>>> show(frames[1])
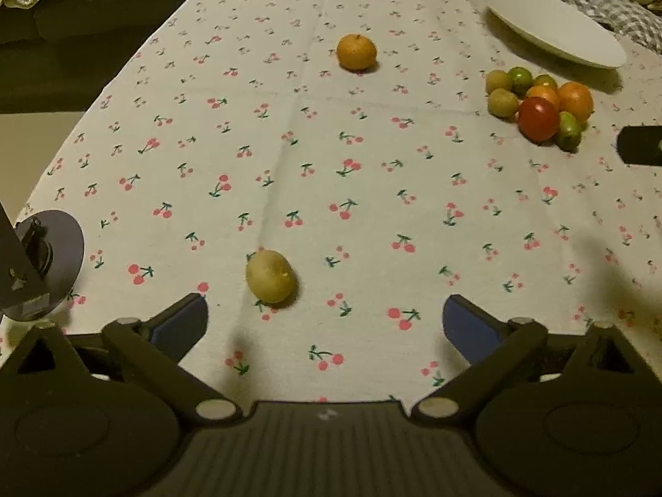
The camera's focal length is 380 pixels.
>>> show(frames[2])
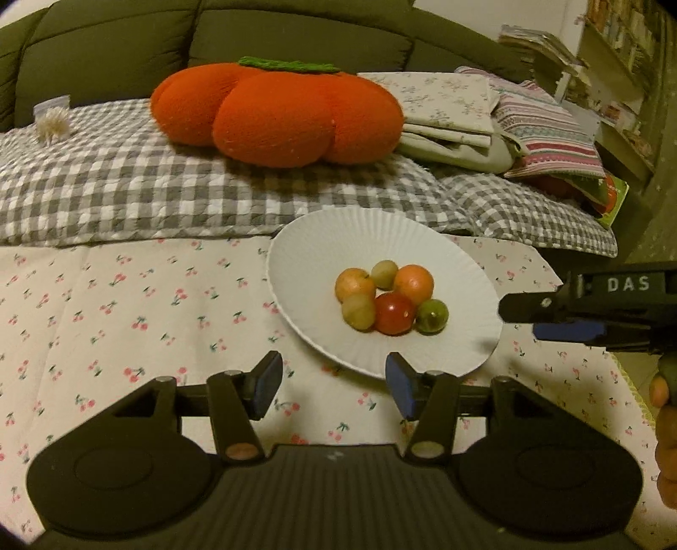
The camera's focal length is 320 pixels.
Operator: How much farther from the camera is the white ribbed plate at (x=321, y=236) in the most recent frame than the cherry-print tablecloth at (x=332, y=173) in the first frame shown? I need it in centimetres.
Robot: 5.0 cm
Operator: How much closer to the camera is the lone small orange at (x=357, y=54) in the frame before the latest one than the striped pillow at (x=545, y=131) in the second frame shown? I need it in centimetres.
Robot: 18.7 cm
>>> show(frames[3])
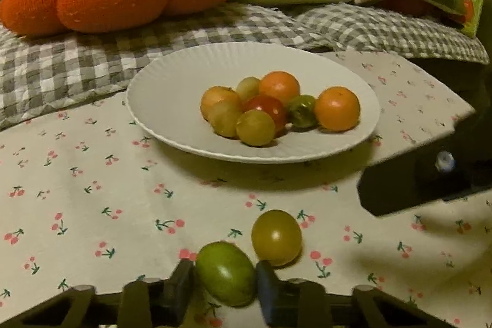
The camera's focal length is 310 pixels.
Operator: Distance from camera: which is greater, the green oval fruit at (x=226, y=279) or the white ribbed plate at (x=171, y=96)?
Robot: the white ribbed plate
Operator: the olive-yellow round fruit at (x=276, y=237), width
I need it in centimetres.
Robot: approximately 2.7 cm
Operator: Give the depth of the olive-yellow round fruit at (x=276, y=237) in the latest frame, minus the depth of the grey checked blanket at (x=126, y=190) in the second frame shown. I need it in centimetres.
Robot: -11.5 cm
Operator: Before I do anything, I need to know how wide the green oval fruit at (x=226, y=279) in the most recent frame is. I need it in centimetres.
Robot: approximately 3.7 cm
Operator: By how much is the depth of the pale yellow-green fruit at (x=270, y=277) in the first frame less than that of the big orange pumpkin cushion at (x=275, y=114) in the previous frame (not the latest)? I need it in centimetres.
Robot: 9.1 cm
